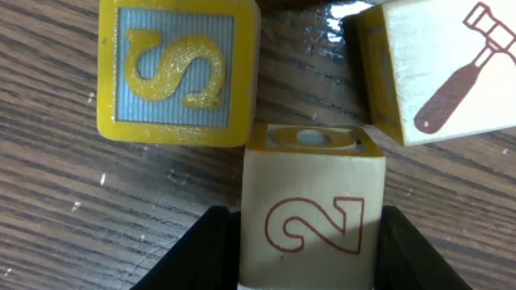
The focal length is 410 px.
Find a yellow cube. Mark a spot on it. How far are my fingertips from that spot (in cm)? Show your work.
Where the fingertips would meet: at (289, 230), depth ≈ 9.5 cm
Yellow cube: at (180, 39), depth ≈ 7.9 cm
Ahead = object depth - fingertip depth = 7.9 - 9.5 = -1.6 cm
Right of the fingertips ≈ -2.1 cm
Down from the fingertips ≈ -4.3 cm
Distance = sqrt(ahead^2 + right^2 + down^2) = sqrt((-1.6)^2 + (-2.1)^2 + (-4.3)^2) = 5.0 cm
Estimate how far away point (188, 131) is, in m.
0.081
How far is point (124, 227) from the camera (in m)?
0.114
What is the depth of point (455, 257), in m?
0.119
